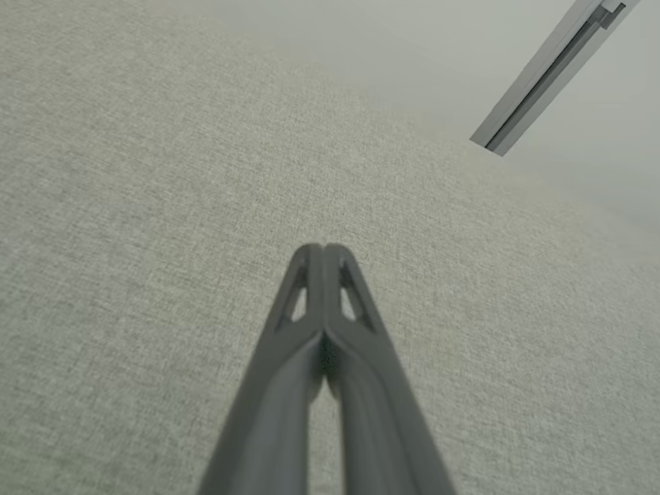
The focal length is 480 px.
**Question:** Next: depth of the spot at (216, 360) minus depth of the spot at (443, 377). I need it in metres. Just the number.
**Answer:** -0.036

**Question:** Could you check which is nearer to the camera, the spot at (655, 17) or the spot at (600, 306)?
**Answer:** spot at (600, 306)

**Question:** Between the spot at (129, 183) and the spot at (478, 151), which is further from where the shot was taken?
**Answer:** spot at (478, 151)

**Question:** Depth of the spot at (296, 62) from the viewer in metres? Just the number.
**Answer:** 0.372

